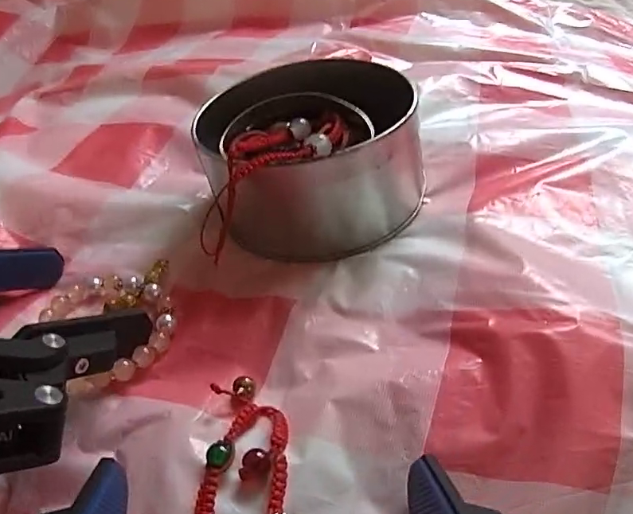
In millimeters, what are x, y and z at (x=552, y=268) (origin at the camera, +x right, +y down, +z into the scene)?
(83, 1, 159)

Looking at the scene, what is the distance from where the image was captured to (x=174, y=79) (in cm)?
30.8

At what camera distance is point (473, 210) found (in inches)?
7.66

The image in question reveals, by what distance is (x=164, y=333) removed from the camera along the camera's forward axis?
6.61 inches

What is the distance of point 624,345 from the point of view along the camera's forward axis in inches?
5.05

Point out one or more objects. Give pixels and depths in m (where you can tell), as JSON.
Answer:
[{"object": "pink bead bracelet", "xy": [138, 358]}, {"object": "round metal tin", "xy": [330, 207], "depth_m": 0.184}, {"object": "red cord bracelet", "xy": [245, 511]}]

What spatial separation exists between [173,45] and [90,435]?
0.367 m

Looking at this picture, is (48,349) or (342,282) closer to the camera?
(48,349)

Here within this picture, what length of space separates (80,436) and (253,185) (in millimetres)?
109

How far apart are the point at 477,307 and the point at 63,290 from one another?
0.525ft

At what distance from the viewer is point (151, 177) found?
0.241m

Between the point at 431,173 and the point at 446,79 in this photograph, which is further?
the point at 446,79

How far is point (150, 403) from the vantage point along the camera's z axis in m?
0.147

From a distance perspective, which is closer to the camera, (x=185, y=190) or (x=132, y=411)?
(x=132, y=411)

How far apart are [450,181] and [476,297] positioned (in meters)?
0.076

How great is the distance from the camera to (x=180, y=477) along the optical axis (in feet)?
0.411

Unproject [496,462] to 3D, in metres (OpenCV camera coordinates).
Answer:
(0.049, 0.052, 0.115)

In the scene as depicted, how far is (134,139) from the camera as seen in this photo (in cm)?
26.6
